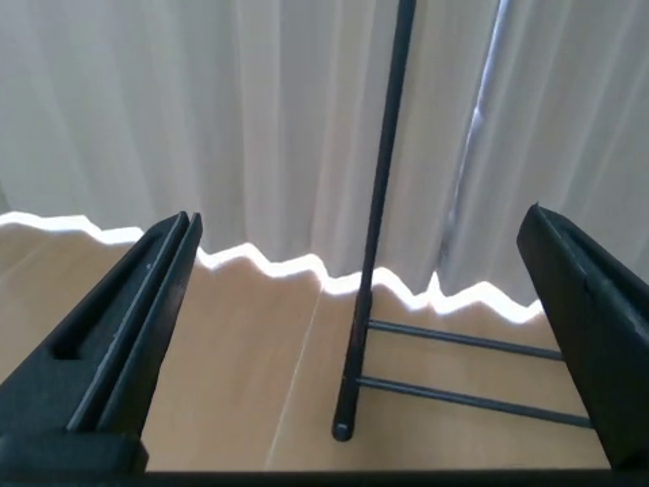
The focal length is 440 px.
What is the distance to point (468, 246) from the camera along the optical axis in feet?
3.34

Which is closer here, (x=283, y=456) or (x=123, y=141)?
(x=283, y=456)

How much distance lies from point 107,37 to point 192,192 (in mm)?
385

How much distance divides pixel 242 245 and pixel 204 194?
17.2cm

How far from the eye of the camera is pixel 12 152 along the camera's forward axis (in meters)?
1.20

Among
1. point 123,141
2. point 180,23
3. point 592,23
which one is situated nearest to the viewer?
point 592,23

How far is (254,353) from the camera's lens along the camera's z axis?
103.7cm

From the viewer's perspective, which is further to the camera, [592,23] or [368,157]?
[368,157]

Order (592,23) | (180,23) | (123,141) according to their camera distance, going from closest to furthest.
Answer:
(592,23), (180,23), (123,141)

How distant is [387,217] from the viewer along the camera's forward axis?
1.02m

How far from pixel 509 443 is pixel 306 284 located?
60.7 centimetres

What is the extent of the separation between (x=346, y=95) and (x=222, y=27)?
0.28 meters

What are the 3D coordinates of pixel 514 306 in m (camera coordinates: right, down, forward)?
(0.474, 0.156, 1.102)

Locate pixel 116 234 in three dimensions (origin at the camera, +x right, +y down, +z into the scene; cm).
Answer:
(-61.6, -2.7, 130.1)

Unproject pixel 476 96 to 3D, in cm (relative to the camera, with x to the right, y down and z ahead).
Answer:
(28.9, -28.1, 84.0)

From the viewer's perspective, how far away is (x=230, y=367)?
3.299 ft

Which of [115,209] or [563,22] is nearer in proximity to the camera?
[563,22]

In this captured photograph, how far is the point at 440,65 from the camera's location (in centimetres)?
80.5

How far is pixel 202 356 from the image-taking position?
102.9cm

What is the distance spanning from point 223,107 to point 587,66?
70.7 cm

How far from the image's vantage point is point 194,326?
3.602 ft

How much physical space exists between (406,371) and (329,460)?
0.882ft

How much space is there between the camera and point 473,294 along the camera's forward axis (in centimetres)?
109.2
